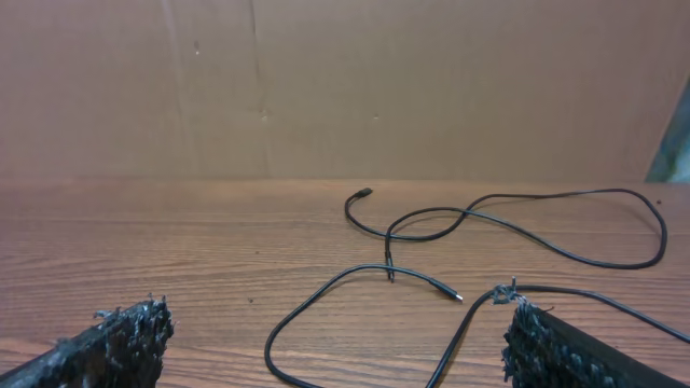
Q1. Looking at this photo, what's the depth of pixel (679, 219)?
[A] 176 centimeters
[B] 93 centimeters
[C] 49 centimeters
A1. C

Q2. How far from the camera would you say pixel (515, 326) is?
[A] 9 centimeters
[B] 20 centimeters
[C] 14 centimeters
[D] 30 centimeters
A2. A

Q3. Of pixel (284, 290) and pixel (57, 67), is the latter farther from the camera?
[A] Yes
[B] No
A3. A

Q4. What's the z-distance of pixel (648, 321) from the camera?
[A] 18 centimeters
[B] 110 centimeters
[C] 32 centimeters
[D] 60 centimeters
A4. C

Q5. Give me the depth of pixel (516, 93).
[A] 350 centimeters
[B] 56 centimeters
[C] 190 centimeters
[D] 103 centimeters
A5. B

